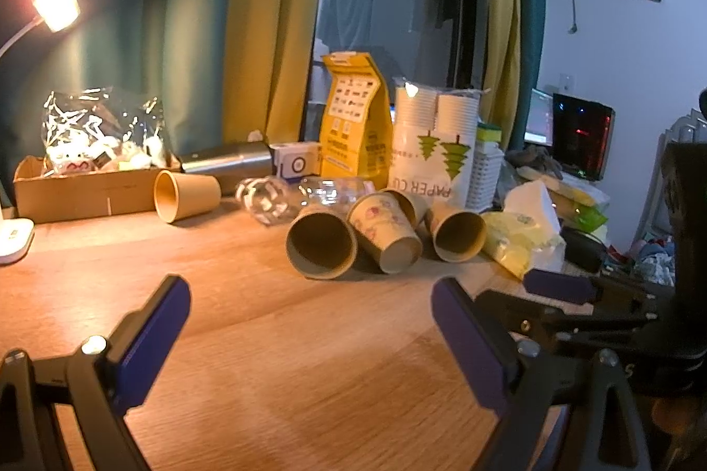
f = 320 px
Between the yellow bag seen at 355,137 and the plain brown paper cup seen at 181,196, the one lying at greater depth is the yellow bag.
For the plain brown paper cup seen at 181,196, the width is 6 centimetres.
The cardboard box seen at 91,194 sits 37 centimetres from the camera.
